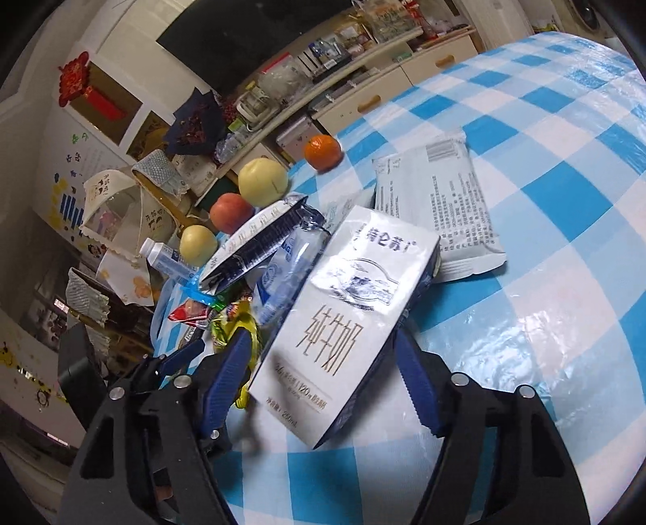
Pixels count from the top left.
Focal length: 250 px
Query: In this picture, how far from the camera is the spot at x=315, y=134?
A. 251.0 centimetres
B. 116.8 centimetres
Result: B
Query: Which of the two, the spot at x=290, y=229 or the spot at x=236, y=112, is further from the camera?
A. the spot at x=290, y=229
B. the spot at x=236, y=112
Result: B
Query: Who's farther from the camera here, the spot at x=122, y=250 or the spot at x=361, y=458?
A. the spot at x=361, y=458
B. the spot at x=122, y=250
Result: B
